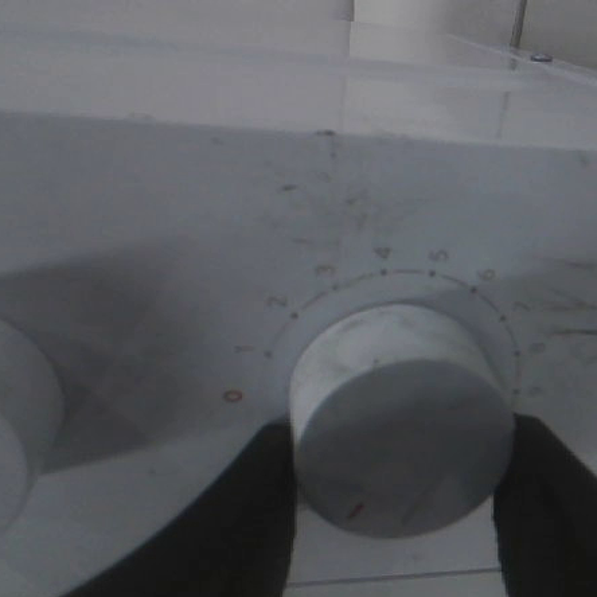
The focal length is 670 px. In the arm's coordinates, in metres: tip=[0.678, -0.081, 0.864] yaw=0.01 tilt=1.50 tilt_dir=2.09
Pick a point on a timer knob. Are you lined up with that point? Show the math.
Timer knob: pixel (400, 397)
Where the gripper would land if lowered straight down: (394, 472)
Gap right in the picture ≈ 0.025 m
Gap up in the picture ≈ 0.001 m
Picture right, in the arm's axes = (cos(yaw), sin(yaw)) = (cos(0.01), sin(0.01)) = (1.000, 0.010)
Picture up, in the arm's axes = (-sin(yaw), cos(yaw)) = (-0.010, 1.000)
Move = gap right · picture right + gap up · picture up = 0.025 · (1.000, 0.010) + 0.001 · (-0.010, 1.000) = (0.025, 0.001) m
Goal = tip + move = (0.678, -0.081) + (0.025, 0.001) = (0.703, -0.080) m
Length of the move = √(0.025² + 0.001²) = 0.025 m
Lined up (within 0.02 m)? 0.025 ≥ 0.02, so no
